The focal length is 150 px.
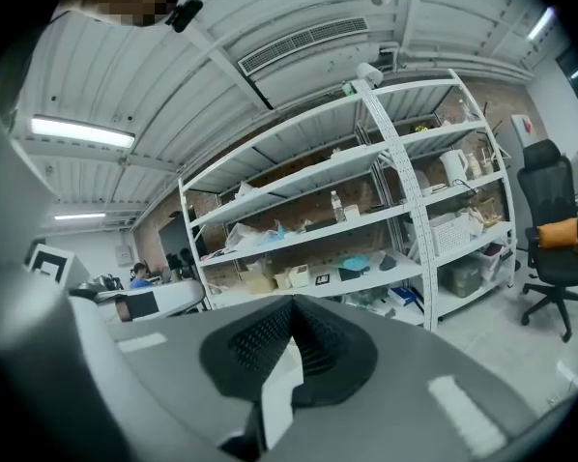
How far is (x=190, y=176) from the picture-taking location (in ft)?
7.302

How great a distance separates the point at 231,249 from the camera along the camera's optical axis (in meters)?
1.247

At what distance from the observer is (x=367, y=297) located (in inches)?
44.54

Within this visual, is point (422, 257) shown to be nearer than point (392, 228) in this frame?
Yes

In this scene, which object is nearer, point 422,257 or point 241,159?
point 422,257

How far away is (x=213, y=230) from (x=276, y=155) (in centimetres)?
144.7

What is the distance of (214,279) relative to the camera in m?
2.176

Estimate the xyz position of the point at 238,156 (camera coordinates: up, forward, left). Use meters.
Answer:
(0.658, 1.179, 0.453)

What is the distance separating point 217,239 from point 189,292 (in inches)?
84.77

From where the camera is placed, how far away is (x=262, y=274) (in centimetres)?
118.8

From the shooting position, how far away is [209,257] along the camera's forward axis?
1341 mm

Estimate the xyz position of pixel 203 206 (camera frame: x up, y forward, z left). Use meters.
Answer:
(0.380, 2.141, 1.358)

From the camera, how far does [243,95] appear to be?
139.4 cm

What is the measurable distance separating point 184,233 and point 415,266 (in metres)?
2.506

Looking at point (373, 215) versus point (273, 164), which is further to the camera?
point (273, 164)

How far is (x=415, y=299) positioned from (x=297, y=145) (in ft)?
5.779

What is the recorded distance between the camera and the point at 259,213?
5.913 feet

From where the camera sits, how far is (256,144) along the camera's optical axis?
1.108 meters

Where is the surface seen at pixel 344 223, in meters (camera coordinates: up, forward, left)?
(0.044, 0.885, -0.348)

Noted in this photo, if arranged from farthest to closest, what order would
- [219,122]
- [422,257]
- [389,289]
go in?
[219,122]
[389,289]
[422,257]

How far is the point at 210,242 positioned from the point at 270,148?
1.660 m

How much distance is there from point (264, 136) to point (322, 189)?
80.2 centimetres

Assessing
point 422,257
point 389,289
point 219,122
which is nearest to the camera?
point 422,257
